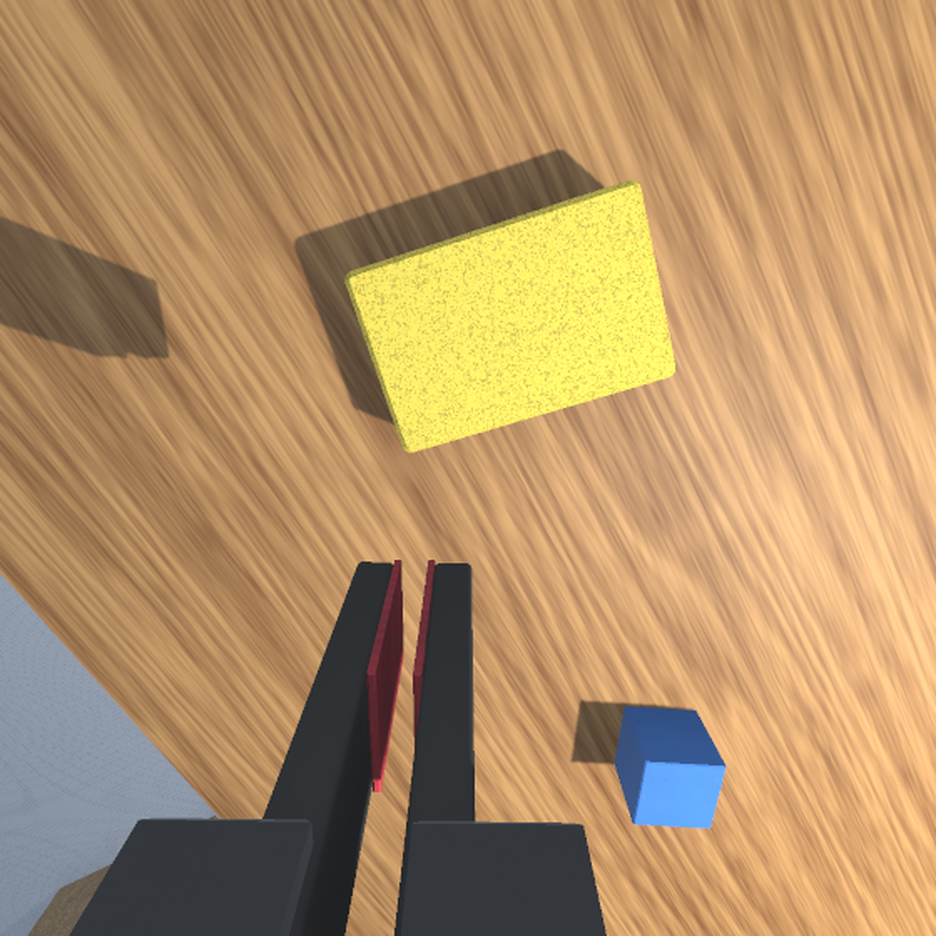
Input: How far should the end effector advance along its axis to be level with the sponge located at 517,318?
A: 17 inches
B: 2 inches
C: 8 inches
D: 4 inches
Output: D
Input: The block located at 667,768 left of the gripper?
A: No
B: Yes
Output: A
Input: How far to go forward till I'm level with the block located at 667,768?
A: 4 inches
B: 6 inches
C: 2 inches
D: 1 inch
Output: A
